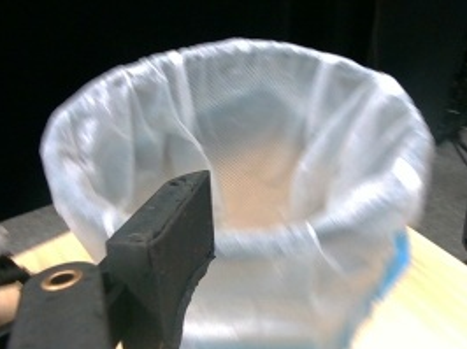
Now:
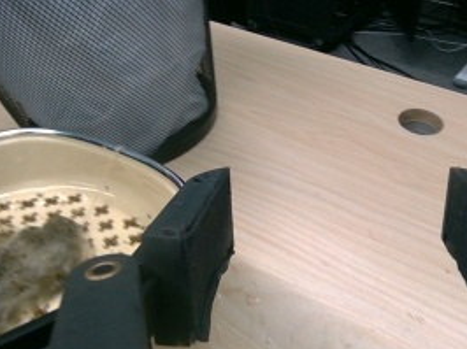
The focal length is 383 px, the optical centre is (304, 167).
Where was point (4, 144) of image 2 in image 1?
out of view
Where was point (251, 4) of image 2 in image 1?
hidden
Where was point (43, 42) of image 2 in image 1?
hidden
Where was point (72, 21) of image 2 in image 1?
hidden
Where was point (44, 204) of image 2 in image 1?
out of view
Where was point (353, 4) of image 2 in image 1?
out of view
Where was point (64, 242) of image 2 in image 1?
out of view
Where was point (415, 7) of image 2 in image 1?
out of view
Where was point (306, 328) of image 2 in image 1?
out of view
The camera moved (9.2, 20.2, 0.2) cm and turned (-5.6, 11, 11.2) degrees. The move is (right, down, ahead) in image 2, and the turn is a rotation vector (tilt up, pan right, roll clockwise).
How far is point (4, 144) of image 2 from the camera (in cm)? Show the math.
In image 1: out of view, so can't triangulate
Estimated depth ≈ 18.9 cm
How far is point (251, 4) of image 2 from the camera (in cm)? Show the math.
In image 1: hidden, so can't triangulate
Estimated depth ≈ 177.6 cm
